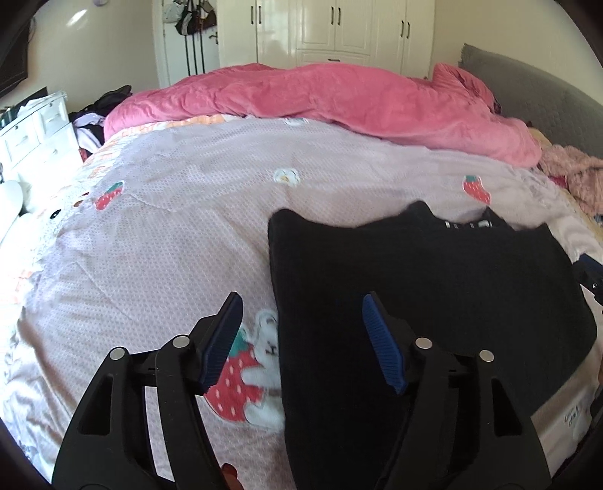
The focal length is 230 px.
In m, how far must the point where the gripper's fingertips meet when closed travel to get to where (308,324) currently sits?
0.022

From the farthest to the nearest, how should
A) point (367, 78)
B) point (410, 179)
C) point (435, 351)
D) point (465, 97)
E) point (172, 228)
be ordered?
point (465, 97)
point (367, 78)
point (410, 179)
point (172, 228)
point (435, 351)

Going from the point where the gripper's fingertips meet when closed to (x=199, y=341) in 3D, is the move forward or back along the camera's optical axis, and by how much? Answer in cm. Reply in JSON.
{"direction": "back", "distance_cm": 5.6}

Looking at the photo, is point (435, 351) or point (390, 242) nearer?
point (435, 351)

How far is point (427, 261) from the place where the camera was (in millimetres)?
187

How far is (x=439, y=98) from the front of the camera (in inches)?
14.71

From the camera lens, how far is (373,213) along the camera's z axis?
0.810ft

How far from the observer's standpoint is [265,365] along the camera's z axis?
0.453 ft

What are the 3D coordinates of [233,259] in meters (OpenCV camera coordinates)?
(-0.060, 0.017, 0.198)

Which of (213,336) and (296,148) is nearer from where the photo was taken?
(213,336)

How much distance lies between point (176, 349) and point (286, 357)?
7.7 cm

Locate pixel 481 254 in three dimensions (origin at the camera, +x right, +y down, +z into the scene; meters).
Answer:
(0.199, 0.016, 0.199)

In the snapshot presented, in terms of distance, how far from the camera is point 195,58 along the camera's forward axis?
205.2 cm

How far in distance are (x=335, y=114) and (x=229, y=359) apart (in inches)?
17.91

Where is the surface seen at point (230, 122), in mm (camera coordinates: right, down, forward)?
(-143, -237, 411)

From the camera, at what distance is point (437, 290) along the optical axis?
16.5cm

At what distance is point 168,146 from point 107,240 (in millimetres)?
233

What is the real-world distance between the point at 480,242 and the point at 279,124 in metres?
0.380

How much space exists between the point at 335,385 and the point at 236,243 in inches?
5.86

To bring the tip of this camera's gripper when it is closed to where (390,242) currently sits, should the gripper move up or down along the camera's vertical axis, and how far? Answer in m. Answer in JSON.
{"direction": "up", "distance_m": 0.033}

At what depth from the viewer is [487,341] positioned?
0.432ft

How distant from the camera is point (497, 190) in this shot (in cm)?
30.6

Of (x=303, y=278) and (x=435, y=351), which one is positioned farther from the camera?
(x=303, y=278)

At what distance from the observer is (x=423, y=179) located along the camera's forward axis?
1.000 ft

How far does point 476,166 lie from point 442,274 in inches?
13.24

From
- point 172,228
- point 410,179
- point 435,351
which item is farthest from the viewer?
point 410,179

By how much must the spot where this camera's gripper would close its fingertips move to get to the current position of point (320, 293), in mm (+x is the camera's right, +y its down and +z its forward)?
(14, 2, 26)
